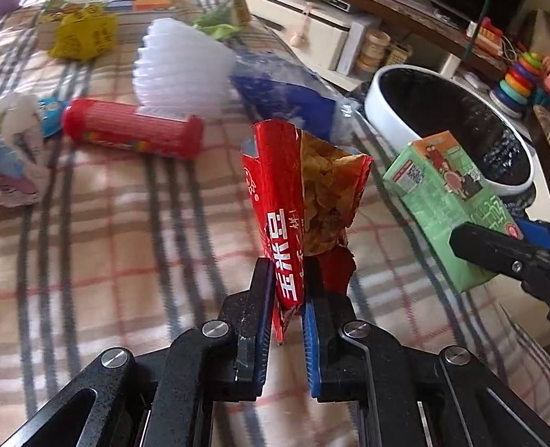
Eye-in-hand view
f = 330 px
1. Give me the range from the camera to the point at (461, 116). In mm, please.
361
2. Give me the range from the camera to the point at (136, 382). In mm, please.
71
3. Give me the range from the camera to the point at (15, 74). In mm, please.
213
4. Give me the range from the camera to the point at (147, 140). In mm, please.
174
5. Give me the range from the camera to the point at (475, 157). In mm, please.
360
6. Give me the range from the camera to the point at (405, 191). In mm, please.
168
